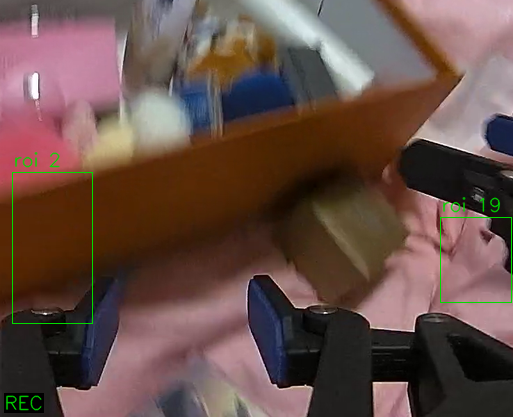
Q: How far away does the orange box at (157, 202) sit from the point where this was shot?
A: 0.226 m
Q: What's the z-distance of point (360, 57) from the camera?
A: 0.366 m
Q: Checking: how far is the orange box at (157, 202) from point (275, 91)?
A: 0.094 m
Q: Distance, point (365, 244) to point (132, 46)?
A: 0.188 m
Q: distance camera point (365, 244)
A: 0.296 m
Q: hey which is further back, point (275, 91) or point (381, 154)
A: Point (381, 154)
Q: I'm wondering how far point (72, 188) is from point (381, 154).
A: 0.207 m
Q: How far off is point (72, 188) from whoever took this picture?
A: 0.182 m
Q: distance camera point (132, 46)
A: 0.312 m
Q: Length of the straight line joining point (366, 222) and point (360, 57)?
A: 0.134 m
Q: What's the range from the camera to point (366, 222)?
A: 0.305 m
